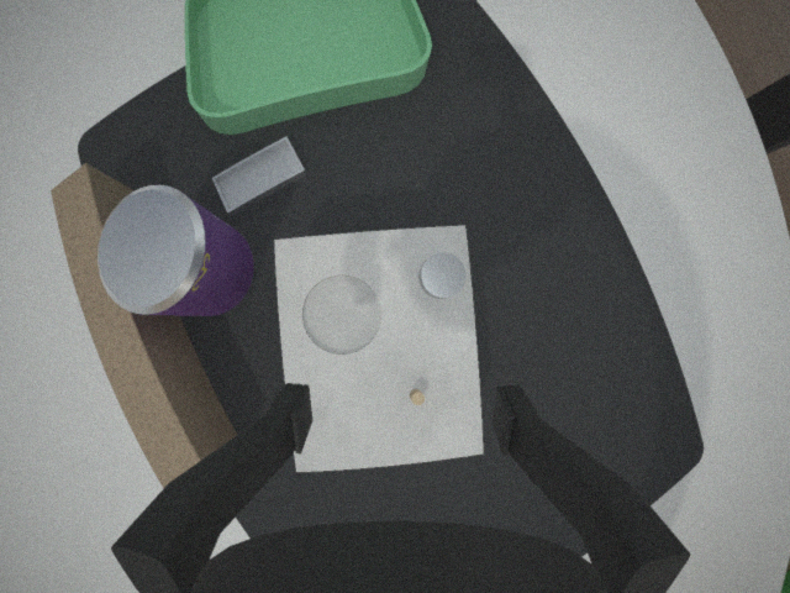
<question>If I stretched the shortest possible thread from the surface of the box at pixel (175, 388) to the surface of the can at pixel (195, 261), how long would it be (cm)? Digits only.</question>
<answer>0.5</answer>
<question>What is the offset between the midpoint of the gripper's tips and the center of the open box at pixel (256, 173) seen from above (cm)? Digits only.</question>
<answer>17.8</answer>
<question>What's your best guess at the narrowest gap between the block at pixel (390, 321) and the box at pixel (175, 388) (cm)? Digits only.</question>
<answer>5.7</answer>
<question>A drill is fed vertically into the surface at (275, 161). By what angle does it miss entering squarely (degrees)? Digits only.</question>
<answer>0</answer>
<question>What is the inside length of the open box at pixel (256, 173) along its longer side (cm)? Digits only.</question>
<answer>6.5</answer>
